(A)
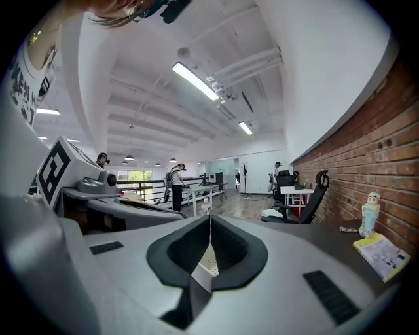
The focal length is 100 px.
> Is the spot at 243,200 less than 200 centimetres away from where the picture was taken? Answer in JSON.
{"value": false}
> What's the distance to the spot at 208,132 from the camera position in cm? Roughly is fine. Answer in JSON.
{"value_cm": 545}
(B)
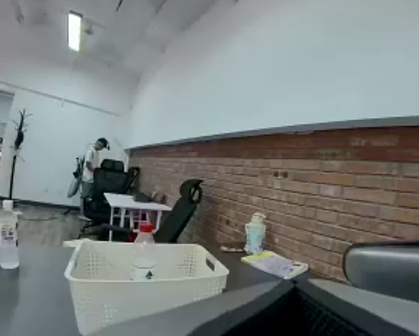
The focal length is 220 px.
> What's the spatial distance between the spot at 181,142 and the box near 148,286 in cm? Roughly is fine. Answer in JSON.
{"value_cm": 188}
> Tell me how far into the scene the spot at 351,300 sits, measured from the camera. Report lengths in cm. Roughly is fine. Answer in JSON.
{"value_cm": 7}
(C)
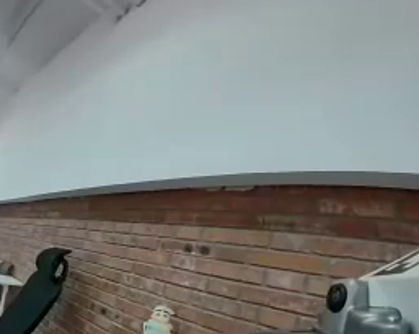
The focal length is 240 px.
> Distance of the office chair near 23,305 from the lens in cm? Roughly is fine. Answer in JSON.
{"value_cm": 81}
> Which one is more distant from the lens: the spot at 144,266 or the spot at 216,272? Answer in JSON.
{"value": "spot at 144,266"}
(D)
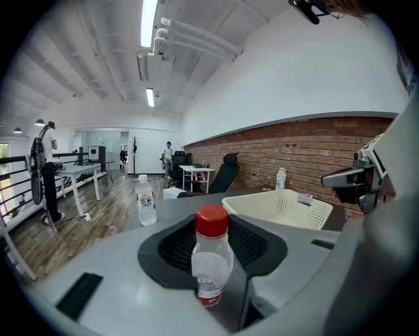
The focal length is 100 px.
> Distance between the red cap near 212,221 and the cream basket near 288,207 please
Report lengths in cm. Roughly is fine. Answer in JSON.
{"value_cm": 50}
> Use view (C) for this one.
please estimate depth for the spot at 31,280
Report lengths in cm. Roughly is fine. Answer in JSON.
{"value_cm": 98}
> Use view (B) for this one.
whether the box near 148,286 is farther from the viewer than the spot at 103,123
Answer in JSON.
{"value": false}
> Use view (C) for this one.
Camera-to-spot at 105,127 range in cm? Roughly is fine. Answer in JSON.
{"value_cm": 126}
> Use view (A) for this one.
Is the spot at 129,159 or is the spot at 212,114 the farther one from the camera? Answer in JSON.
{"value": "spot at 129,159"}
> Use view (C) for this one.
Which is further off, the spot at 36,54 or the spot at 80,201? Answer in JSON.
{"value": "spot at 36,54"}
